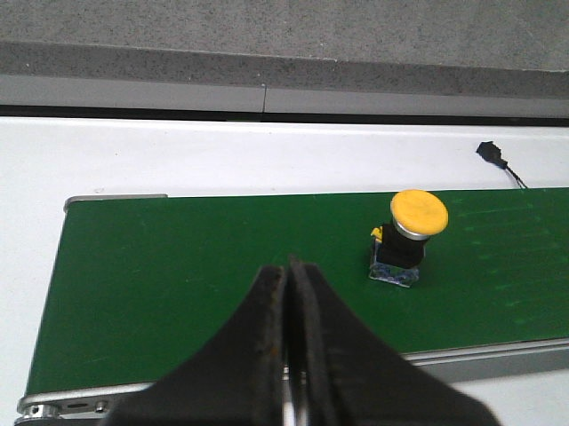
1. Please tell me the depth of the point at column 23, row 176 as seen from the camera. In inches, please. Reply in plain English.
17.6 inches.
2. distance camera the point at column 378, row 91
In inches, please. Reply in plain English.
The depth is 21.5 inches.
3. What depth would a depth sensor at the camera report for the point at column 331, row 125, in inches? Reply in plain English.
Around 22.5 inches.
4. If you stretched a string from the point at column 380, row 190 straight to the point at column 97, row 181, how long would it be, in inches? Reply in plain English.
Best guess: 12.2 inches.
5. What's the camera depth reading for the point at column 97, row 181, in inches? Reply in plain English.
The depth is 18.0 inches.
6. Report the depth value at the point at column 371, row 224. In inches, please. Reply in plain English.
14.7 inches.
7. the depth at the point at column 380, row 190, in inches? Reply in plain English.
About 19.8 inches from the camera.
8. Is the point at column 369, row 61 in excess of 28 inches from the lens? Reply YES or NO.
NO
